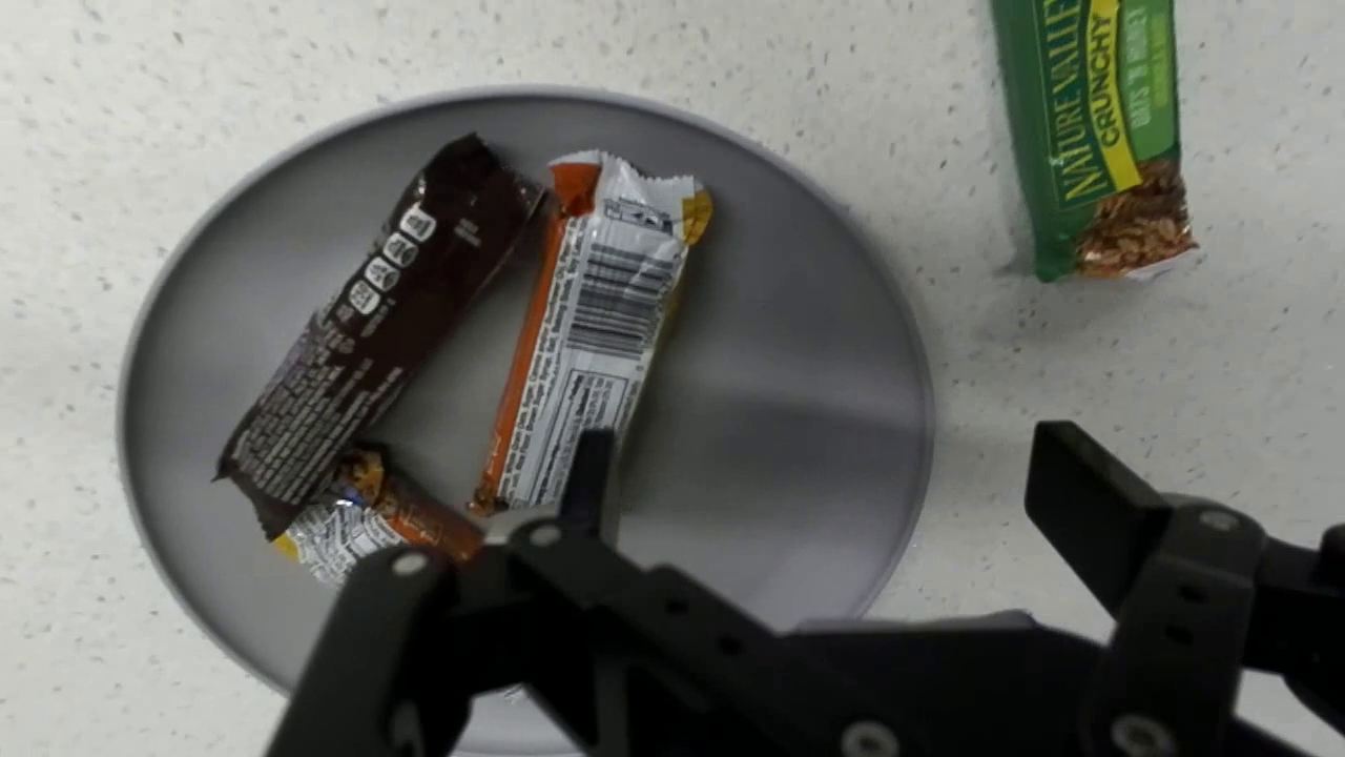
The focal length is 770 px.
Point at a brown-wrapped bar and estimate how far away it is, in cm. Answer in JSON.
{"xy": [379, 326], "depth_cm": 20.9}
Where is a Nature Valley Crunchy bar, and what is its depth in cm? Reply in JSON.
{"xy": [1103, 117], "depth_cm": 21.6}
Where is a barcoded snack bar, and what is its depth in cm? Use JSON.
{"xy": [599, 326], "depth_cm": 22.0}
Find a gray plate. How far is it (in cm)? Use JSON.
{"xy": [788, 306], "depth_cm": 25.0}
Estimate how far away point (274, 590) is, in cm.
27.5
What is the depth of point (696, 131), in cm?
21.3
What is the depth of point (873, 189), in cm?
24.1
